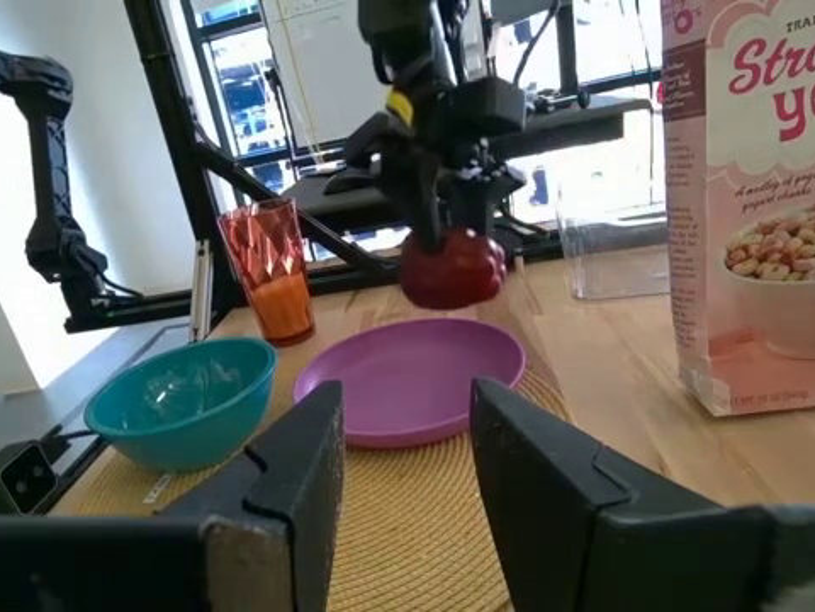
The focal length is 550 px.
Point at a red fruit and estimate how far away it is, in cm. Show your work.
Location: (450, 279)
Opposite edges: (401, 268), (506, 268)
Size in pixels = 506 - 401 = 105 px
Real size ~ 8.3 cm
Depth = focal length * real size / size in pixels = 550 * 8.3 / 105 = 43.5 cm
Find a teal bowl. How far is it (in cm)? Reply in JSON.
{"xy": [155, 396], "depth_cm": 48.5}
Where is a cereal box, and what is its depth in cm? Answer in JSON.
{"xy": [775, 62], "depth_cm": 28.2}
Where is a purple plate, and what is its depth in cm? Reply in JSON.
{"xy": [408, 364], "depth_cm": 51.6}
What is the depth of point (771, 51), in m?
0.28
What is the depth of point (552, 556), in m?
0.07
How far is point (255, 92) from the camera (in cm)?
347.2
